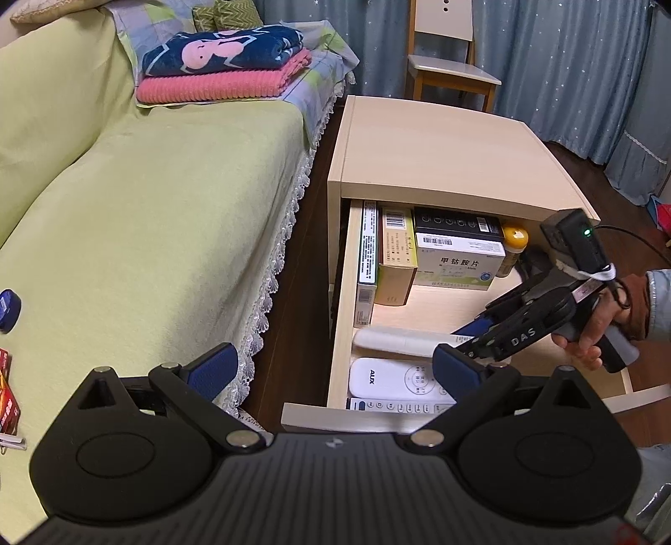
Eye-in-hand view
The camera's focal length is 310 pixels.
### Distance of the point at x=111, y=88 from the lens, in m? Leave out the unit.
0.614

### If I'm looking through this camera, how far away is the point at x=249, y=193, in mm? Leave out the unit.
492

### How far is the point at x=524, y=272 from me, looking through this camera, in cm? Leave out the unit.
41.3

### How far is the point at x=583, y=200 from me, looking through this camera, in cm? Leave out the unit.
34.6

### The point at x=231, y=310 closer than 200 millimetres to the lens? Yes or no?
no

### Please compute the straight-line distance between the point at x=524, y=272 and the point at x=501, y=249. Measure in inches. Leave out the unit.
3.8

